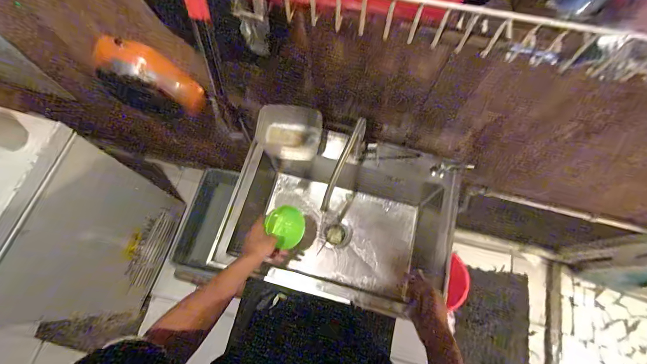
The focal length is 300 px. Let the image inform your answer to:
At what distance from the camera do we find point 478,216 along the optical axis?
1.533 meters

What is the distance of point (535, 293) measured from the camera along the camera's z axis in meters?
1.479

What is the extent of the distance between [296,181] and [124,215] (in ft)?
2.397

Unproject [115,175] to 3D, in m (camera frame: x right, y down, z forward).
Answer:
(-0.772, -0.025, 1.132)

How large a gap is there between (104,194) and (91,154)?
18.8 centimetres

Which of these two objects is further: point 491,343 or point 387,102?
point 491,343

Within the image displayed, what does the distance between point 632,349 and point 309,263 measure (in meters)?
1.646

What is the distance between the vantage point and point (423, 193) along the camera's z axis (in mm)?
1036

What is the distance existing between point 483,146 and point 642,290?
1367mm

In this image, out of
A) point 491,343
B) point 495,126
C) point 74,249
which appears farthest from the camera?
point 491,343

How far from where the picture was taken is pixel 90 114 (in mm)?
1047

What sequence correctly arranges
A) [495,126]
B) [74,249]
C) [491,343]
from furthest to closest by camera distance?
1. [491,343]
2. [74,249]
3. [495,126]

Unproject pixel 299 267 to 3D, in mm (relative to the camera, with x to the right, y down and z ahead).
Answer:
(-79, 283, 1010)

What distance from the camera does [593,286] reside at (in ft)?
4.884

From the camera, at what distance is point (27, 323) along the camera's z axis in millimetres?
913

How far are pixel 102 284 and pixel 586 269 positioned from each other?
2.166m

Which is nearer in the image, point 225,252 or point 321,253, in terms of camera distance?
point 225,252

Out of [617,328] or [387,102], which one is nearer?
[387,102]

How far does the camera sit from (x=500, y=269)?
152.8 cm

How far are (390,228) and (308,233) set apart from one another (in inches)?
11.34

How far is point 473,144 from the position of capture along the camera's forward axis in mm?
820

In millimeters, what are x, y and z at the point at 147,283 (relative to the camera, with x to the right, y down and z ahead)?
(-827, 479, 1435)

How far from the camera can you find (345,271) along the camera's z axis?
101.3 cm
